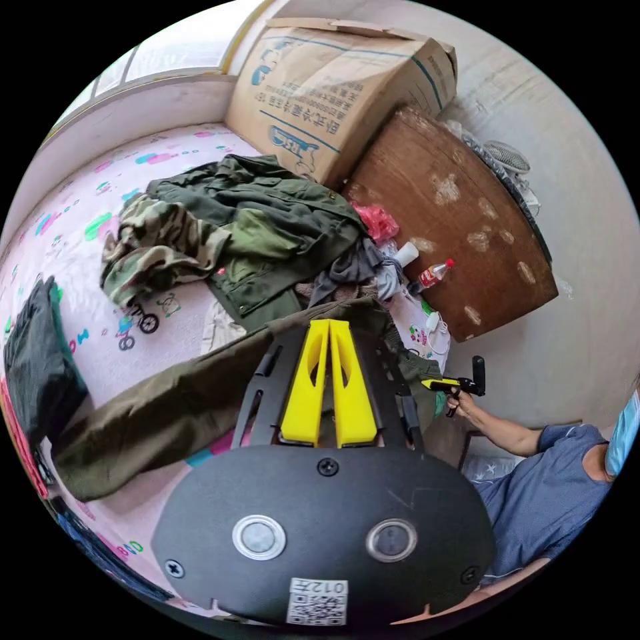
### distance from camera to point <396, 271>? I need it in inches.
27.4in

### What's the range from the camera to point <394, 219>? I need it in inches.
31.1in

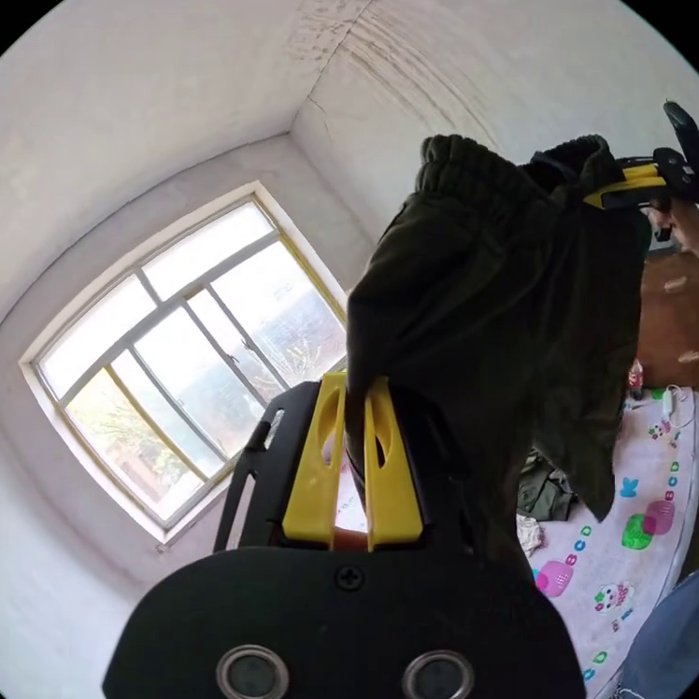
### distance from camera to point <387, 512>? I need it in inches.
2.5in

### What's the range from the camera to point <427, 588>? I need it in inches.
1.5in

